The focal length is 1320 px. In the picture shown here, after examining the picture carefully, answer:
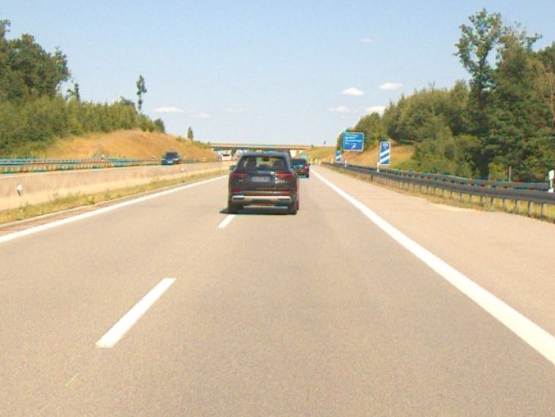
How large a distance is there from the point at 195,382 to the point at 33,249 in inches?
503

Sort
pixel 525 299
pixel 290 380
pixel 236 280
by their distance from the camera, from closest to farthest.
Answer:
pixel 290 380 → pixel 525 299 → pixel 236 280

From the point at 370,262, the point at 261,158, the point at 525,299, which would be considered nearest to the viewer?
the point at 525,299

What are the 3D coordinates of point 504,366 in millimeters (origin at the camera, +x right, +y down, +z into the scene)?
(1707, 1127, 9929)

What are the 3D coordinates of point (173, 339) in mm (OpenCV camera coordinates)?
(-874, 1053, 11271)

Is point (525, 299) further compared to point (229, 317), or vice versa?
point (525, 299)

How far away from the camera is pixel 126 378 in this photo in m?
9.22

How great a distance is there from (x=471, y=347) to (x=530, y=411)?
2.77 meters

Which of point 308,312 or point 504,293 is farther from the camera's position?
point 504,293

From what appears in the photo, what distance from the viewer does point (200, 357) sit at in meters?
10.3

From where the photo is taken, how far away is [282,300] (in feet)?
47.0

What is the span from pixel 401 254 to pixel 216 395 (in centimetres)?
1301

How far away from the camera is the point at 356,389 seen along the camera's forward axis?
8.87 metres

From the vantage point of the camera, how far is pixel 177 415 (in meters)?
8.03

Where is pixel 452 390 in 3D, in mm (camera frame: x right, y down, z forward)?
(1178, 1157, 8884)

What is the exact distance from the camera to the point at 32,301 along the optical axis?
551 inches

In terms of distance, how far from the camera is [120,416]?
25.9 ft

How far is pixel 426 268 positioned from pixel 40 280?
551 centimetres

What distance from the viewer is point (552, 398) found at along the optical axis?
868 centimetres

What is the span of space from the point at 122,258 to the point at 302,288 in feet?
15.6

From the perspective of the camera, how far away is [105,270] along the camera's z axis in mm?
17878

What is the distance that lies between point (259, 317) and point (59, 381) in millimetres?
3938

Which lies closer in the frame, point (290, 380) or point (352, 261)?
point (290, 380)
